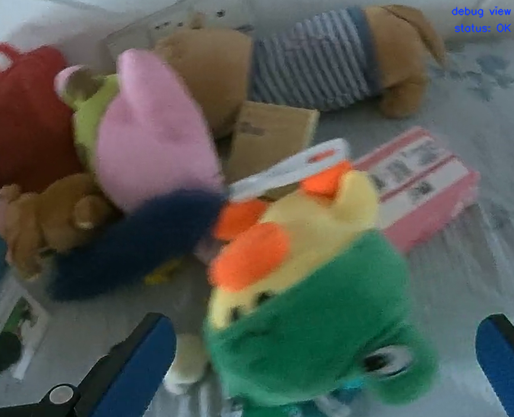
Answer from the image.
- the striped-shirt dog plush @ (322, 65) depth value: 14.9 inches
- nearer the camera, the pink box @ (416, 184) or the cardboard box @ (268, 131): the pink box
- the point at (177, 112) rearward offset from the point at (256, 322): 5.0 inches
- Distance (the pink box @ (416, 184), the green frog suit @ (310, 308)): 6.7 inches
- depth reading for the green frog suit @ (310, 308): 6.2 inches
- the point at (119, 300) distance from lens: 15.0 inches
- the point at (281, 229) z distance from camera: 7.5 inches
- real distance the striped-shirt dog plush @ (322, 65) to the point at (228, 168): 6.2 inches
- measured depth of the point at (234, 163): 16.3 inches
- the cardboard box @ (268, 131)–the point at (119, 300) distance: 9.8 inches
